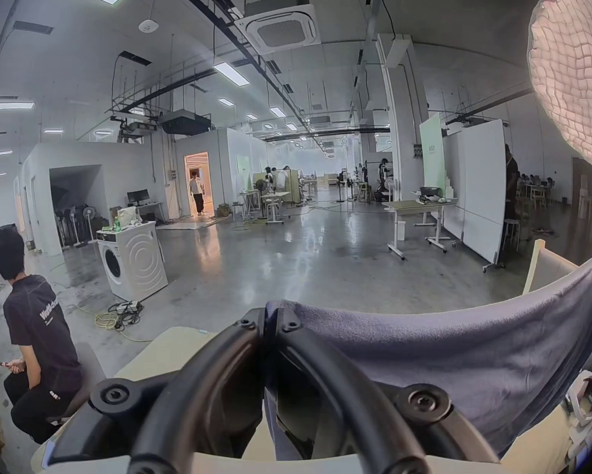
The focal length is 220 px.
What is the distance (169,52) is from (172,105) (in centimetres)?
258.6

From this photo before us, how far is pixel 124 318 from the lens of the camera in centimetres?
164.2

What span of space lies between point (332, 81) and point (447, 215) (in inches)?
206.76

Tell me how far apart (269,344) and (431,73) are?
23.781 ft

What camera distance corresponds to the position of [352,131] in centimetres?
630.5

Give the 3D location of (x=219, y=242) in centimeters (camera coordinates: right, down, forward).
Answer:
(-156.8, 12.7, 428.0)

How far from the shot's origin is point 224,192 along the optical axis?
21.930 feet

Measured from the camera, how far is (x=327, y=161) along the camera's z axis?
6.747 meters

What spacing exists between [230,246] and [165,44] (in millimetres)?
4668

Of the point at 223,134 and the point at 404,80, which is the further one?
the point at 223,134

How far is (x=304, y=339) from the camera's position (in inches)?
2.98

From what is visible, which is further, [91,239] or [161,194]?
[161,194]

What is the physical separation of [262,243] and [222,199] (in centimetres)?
352.7

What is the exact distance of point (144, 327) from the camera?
161.7 centimetres

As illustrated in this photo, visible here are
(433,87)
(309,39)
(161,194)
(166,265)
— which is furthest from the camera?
(161,194)

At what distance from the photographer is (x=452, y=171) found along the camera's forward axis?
311.0 cm

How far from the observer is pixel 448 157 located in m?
3.172

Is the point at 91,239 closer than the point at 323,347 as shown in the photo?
No

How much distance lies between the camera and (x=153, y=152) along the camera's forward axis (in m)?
6.026

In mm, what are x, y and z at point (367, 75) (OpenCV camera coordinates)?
(2297, -4810, 5156)

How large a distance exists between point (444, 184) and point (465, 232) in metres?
0.857

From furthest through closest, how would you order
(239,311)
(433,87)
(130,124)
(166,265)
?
(130,124), (433,87), (166,265), (239,311)

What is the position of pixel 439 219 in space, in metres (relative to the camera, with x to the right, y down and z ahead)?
(2.401, -0.240, 3.134)
